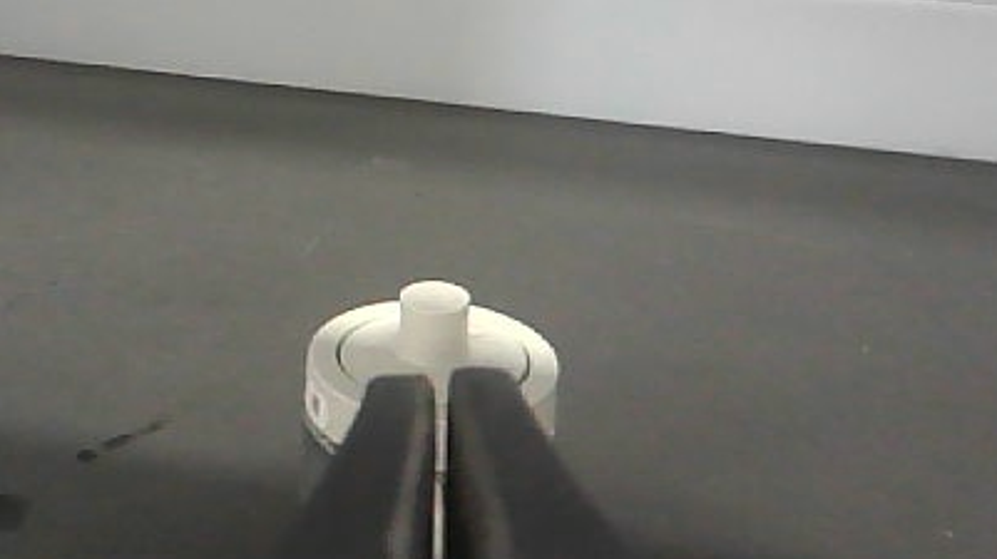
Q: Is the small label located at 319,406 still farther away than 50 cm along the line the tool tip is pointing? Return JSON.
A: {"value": false}
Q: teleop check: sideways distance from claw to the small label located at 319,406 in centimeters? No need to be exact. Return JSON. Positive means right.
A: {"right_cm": -3}
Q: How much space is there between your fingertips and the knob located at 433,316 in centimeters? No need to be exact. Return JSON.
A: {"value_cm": 26}
